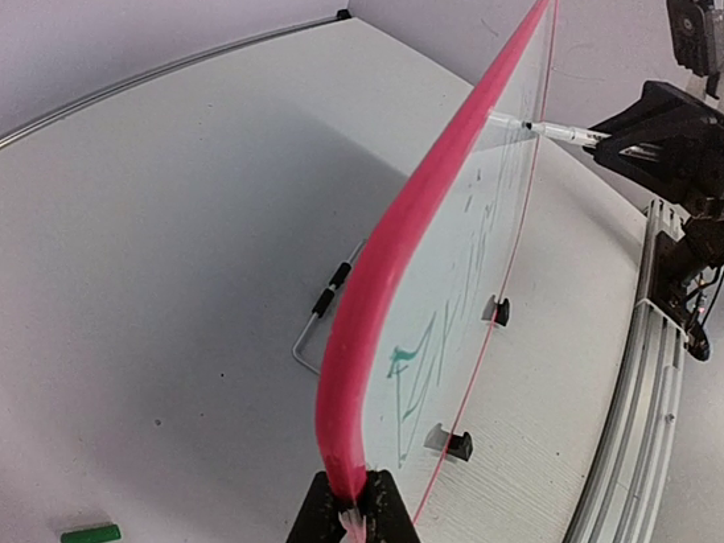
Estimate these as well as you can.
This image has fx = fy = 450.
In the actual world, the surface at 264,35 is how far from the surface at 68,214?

Roughly 50 cm.

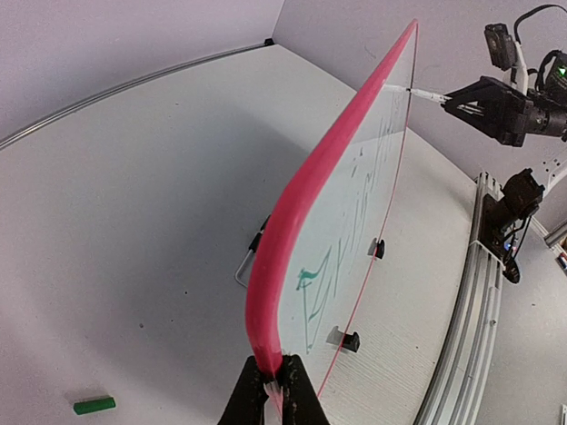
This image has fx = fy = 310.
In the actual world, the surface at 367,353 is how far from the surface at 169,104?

Roughly 51 cm.

